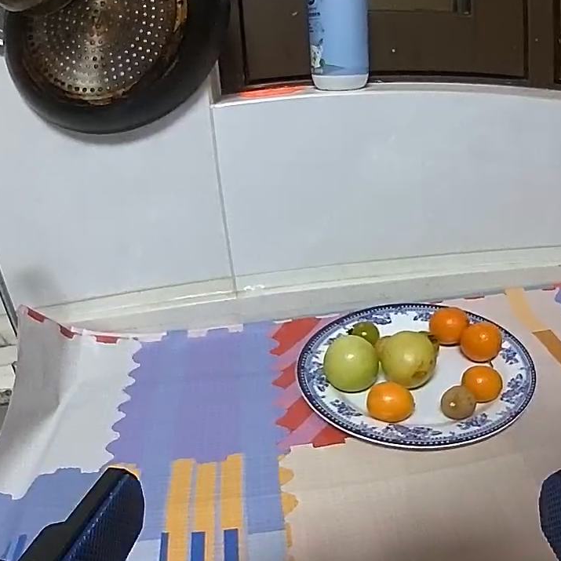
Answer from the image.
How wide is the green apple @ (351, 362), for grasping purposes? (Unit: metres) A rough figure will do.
0.05m
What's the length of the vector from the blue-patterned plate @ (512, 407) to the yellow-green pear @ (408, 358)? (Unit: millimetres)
98mm
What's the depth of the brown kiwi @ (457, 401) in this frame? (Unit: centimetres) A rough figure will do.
38cm
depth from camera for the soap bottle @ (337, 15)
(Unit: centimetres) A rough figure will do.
39cm
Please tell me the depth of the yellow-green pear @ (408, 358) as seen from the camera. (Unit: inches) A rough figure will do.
16in
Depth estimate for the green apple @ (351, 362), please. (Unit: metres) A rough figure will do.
0.41m
